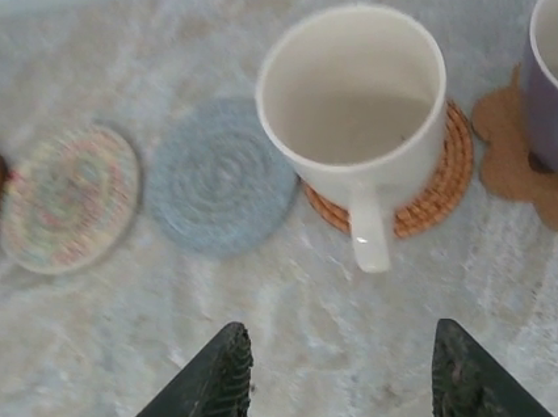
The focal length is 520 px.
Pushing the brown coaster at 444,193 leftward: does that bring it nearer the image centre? yes
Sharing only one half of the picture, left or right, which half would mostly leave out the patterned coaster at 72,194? right
